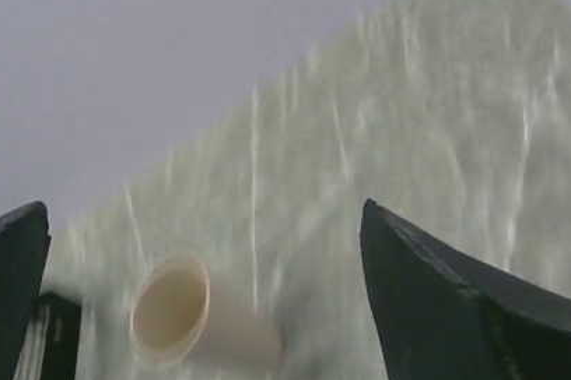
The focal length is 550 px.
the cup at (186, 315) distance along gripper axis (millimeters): 117
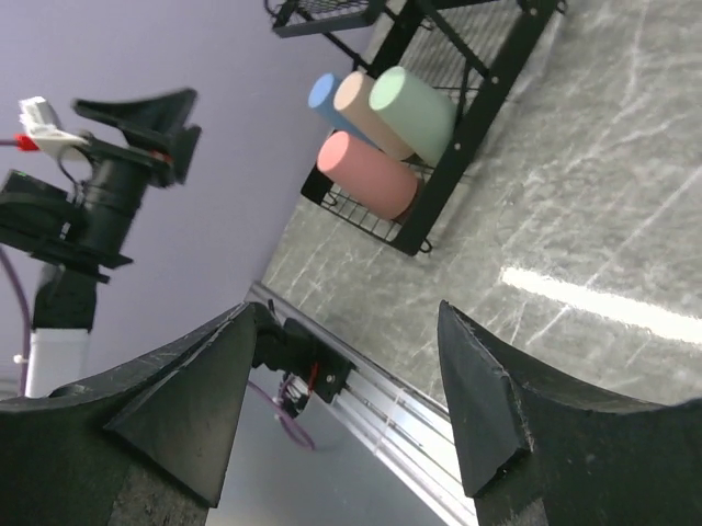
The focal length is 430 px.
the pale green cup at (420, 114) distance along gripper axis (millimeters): 392
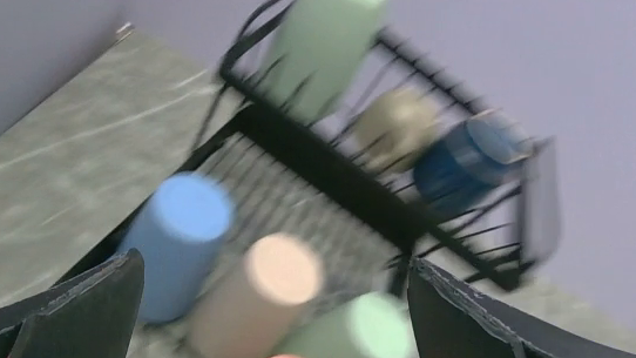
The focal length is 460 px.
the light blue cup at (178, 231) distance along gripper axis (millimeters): 114
